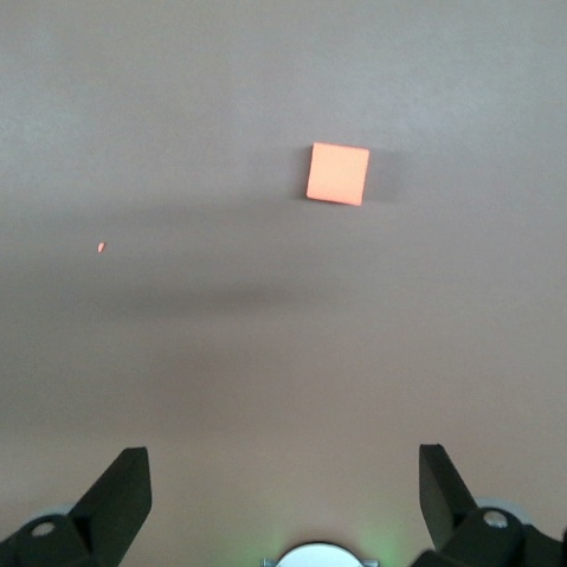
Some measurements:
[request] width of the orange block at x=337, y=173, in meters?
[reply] Somewhere near 0.06 meters.
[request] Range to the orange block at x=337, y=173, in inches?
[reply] It's 20 inches away.
